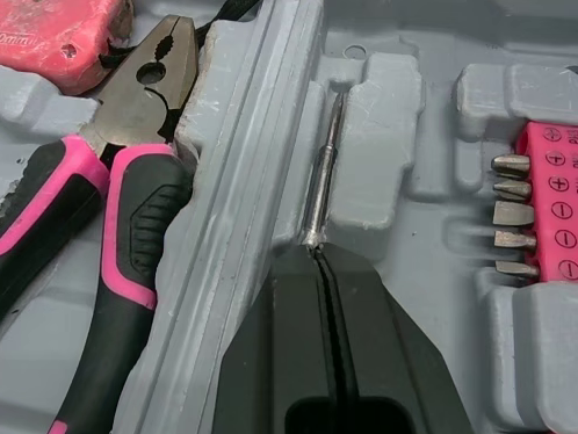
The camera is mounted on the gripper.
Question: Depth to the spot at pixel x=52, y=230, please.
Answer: Somewhere near 113 mm.

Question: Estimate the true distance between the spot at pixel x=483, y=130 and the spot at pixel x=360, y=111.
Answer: They're about 34 mm apart.

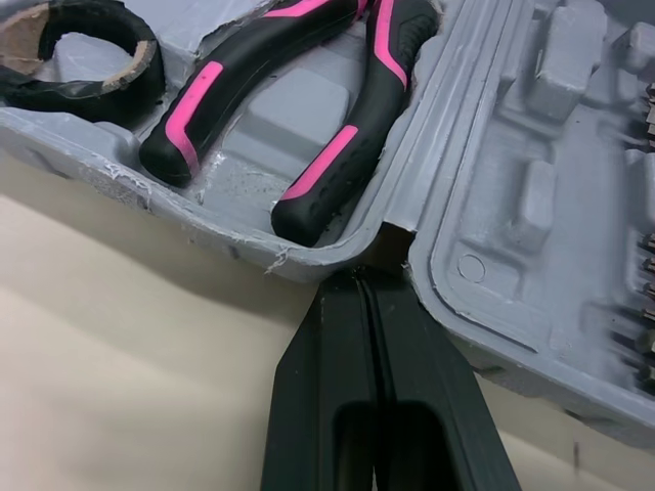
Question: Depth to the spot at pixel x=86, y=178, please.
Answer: Somewhere near 81 mm.

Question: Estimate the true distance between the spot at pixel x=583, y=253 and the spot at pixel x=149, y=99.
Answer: They're about 118 mm apart.

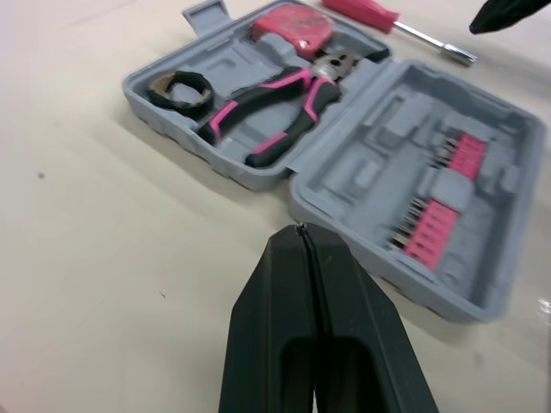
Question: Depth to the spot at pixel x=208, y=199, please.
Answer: Somewhere near 177 mm.

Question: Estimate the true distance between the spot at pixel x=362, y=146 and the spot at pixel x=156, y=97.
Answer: They're about 128 mm apart.

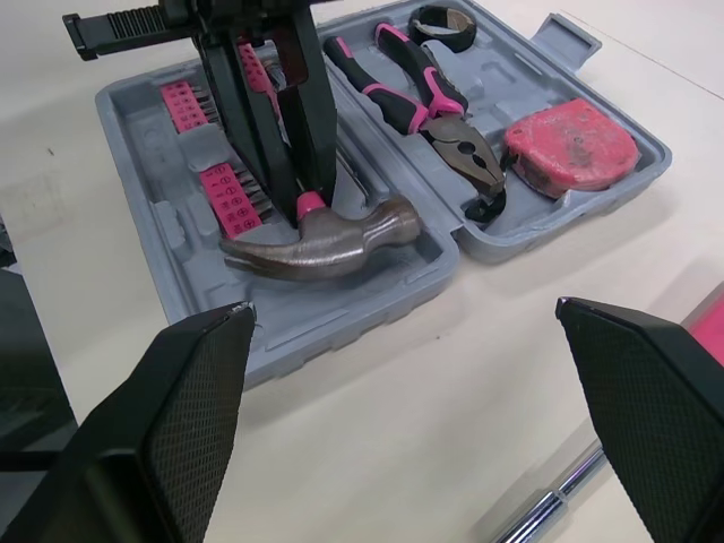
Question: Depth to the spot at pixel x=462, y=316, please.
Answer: Somewhere near 189 mm.

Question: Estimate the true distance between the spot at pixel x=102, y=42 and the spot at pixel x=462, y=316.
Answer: They're about 172 mm apart.

